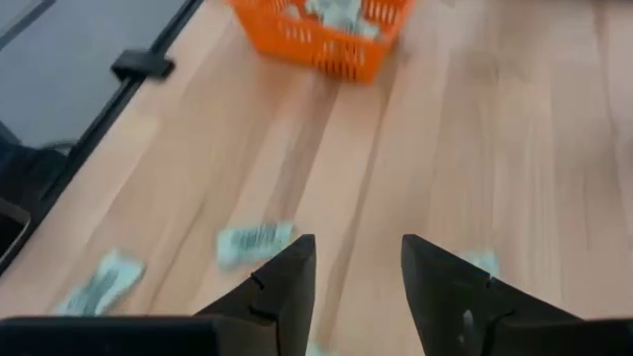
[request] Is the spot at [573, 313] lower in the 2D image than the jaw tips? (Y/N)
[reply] Y.
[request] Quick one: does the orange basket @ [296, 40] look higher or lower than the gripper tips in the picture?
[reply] Higher.
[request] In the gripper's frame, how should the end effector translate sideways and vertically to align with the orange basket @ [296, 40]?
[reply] Left 1.4 inches, up 3.0 inches.
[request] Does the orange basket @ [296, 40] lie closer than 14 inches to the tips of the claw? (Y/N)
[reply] Y.
